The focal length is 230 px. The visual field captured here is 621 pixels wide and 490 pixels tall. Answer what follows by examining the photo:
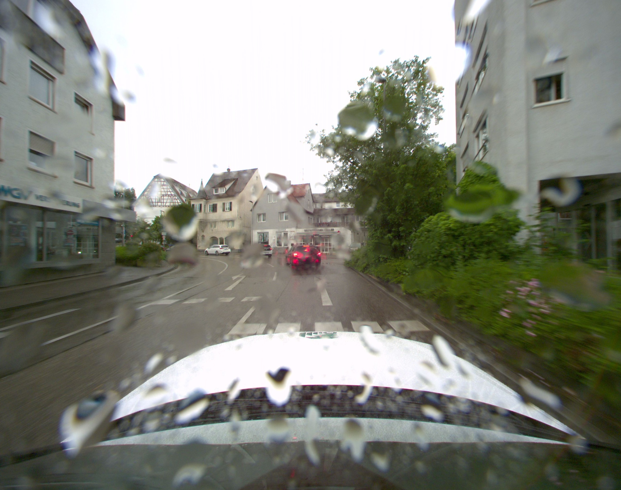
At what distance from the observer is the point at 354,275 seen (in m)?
10.7

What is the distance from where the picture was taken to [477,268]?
12.6 ft

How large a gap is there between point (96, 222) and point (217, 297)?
32.4 ft

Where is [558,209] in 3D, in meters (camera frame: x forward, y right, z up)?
(8.78, 9.19, 1.28)

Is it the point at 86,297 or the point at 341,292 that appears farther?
the point at 86,297

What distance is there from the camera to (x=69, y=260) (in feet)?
33.7

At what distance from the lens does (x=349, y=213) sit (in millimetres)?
41769

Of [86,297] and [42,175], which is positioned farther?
[42,175]

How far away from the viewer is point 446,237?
5.00 metres

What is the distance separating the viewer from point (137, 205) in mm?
60346

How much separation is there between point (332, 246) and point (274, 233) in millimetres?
9437

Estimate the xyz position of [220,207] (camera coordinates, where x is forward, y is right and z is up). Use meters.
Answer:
(39.31, -16.04, 6.07)

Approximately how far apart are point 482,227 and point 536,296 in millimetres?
2391

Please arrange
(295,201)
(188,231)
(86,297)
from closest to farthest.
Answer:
1. (86,297)
2. (295,201)
3. (188,231)

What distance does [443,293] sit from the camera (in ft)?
13.7

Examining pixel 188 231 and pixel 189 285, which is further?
pixel 188 231

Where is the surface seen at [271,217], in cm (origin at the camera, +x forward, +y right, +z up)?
(3567, -664, 400)

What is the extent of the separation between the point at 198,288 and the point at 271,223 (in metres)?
27.5

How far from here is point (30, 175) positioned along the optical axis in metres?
9.14

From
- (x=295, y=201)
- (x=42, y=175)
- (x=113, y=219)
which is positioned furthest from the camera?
(x=295, y=201)

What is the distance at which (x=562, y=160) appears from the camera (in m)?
5.81

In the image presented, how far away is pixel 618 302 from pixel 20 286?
15398 mm

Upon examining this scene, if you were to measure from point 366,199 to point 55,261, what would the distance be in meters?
13.4
